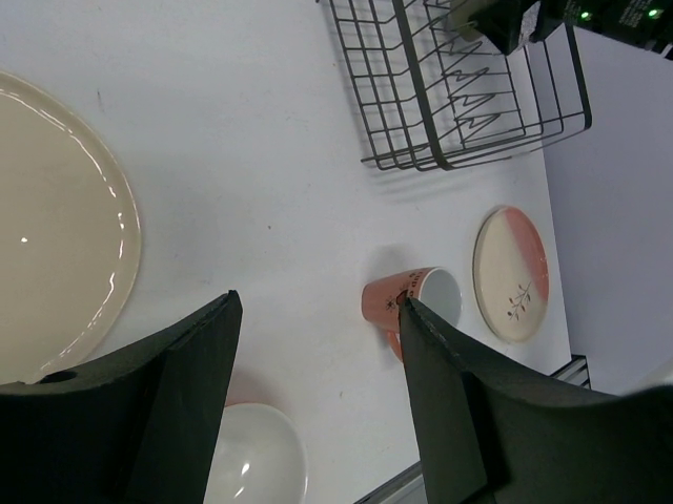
Question: Which side of the frame must the cream plate at (70, 230) be shifted toward so it is in line with the gripper?
Answer: Right.

Question: Horizontally in the photo, is the path from the cream plate at (70, 230) to the cup to the right or to the left?
Answer: Right.

Question: Would a robot that picked up the cup and carried it to the cream plate at (70, 230) need to move it farther from the camera or closer to the camera?
Answer: Closer.

